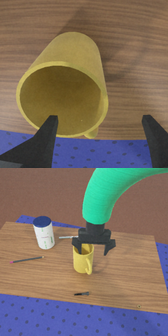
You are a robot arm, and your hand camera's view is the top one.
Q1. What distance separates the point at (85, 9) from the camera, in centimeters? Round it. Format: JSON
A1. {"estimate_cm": 17}

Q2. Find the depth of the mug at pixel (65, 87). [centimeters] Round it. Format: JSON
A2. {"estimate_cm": 20}

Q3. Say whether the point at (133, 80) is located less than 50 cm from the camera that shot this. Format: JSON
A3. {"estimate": true}

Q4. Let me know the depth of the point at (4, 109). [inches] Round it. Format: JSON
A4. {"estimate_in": 10}

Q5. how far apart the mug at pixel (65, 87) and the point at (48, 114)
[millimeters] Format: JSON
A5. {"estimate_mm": 58}

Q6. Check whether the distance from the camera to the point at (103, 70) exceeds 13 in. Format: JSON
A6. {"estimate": false}

